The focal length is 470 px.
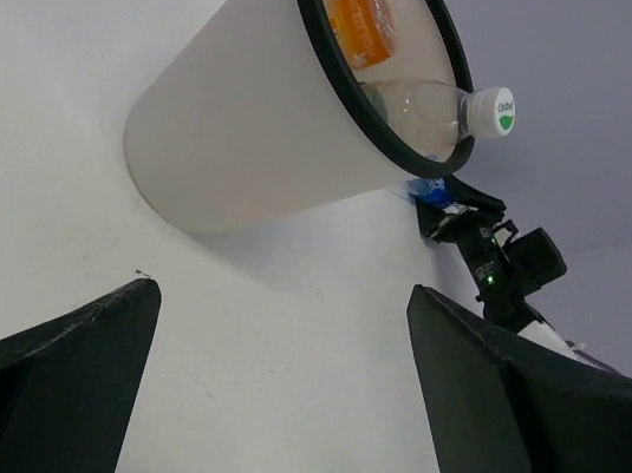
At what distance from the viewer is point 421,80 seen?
1.179 feet

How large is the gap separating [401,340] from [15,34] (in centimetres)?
56.3

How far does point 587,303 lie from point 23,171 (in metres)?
0.968

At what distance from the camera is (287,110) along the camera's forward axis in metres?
0.275

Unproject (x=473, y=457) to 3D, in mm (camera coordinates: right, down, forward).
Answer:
(32, 46, 96)

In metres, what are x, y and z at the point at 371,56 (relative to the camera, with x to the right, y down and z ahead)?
(0.042, -0.139, 0.358)

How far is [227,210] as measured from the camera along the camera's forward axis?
1.258ft

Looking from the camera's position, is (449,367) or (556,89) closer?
(449,367)

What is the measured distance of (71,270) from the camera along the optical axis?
1.160 feet

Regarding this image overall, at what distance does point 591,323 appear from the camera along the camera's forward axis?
35.38 inches

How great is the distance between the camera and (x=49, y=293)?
33.7cm

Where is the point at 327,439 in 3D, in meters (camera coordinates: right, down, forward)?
(0.013, 0.225, 0.510)

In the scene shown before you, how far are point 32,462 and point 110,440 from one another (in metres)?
0.035

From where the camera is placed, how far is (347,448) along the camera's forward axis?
1.738 ft

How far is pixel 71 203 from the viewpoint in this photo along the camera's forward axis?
36.7cm

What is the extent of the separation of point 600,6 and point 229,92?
0.471m

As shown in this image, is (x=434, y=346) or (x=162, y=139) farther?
(x=162, y=139)

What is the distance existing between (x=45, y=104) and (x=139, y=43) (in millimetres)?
127

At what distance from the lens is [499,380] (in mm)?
84

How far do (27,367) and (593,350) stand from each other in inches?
39.21

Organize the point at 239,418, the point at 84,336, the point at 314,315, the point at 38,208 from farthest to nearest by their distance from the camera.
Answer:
1. the point at 314,315
2. the point at 239,418
3. the point at 38,208
4. the point at 84,336

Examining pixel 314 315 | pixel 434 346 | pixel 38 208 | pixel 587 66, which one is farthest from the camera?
pixel 587 66

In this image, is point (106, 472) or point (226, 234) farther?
point (226, 234)
